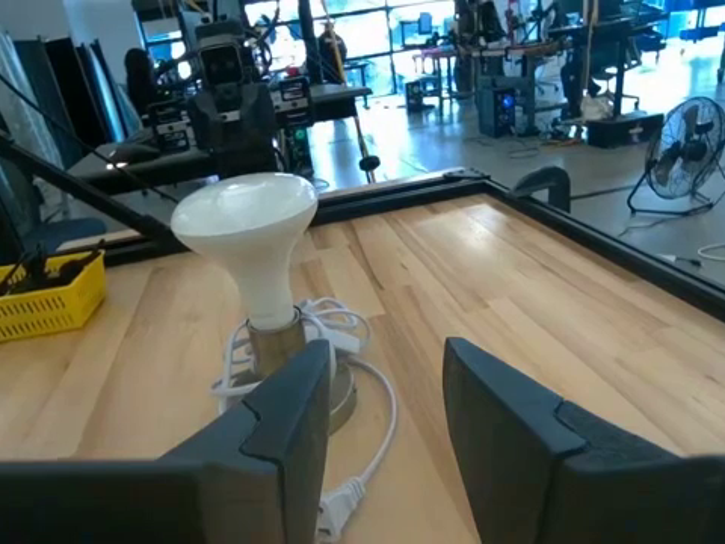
Q: Distance and direction, both horizontal and vertical, from the gripper's aim to the plug at pixel (339, 500)? I need it in cm. Count left and down as positive.
A: +1.4, +17.8
Q: Quick one: depth of the plug at pixel (339, 500)? I need it in cm.
A: 29.8
